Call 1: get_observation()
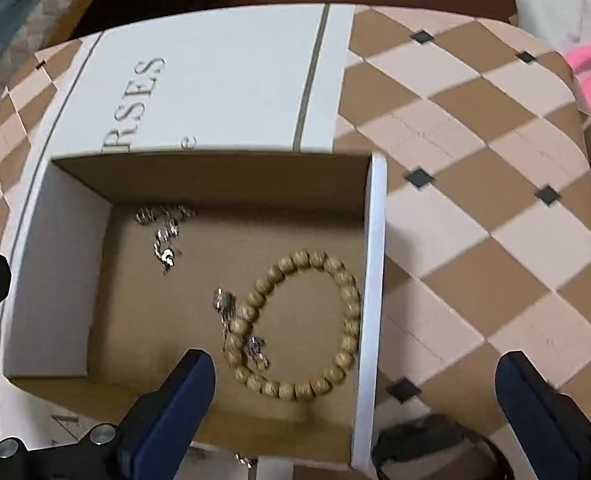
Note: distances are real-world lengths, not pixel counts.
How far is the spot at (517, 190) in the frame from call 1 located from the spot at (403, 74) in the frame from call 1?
Roughly 0.110 metres
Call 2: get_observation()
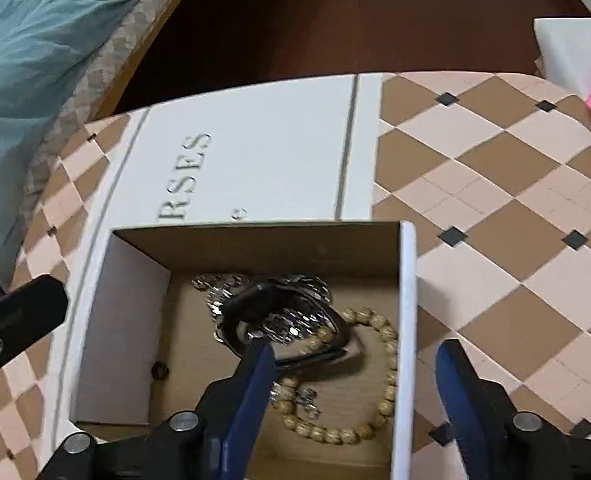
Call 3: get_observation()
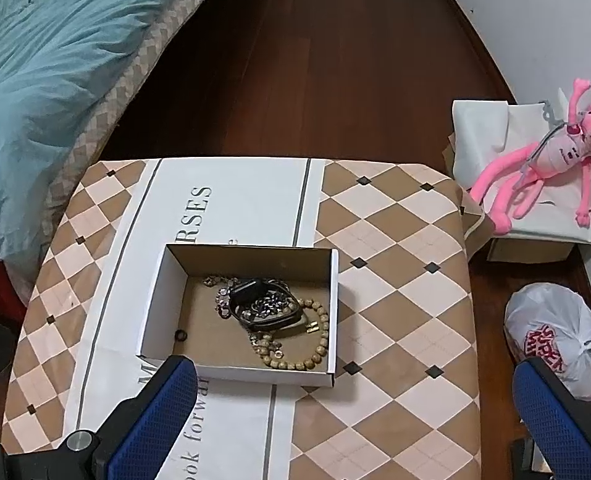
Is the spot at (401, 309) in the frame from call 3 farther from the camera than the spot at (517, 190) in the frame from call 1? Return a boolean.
True
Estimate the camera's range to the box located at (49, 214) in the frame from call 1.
Roughly 0.180 metres
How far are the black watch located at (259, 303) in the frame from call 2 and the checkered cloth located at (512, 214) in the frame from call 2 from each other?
Roughly 0.170 metres
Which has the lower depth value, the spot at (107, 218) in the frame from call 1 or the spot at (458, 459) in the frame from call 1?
The spot at (458, 459) in the frame from call 1
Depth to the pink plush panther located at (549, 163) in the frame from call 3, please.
Roughly 0.727 metres
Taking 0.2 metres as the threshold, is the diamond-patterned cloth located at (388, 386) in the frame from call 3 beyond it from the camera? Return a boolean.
True
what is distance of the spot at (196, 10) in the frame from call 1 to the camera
Roughly 0.938 metres
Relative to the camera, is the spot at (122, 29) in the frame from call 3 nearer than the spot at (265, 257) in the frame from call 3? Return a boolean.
False
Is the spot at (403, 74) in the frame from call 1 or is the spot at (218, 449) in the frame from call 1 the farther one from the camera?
The spot at (403, 74) in the frame from call 1
